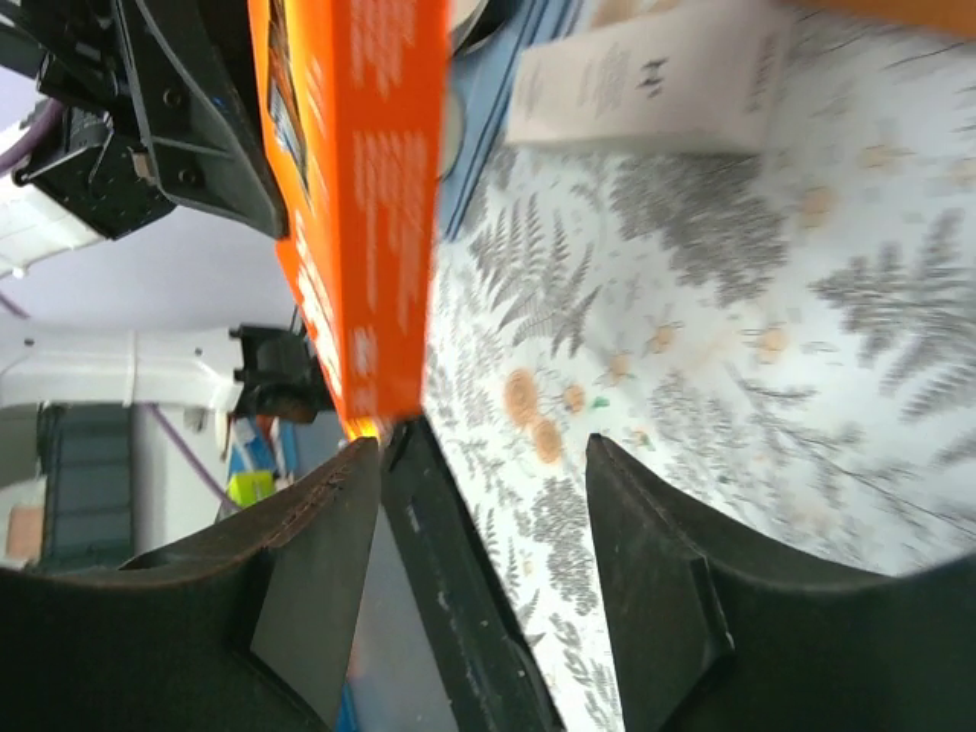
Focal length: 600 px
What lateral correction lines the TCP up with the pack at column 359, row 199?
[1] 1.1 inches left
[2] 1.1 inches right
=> [1] 1.1 inches left
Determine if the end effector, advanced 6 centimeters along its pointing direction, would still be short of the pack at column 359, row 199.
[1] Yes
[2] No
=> [2] No
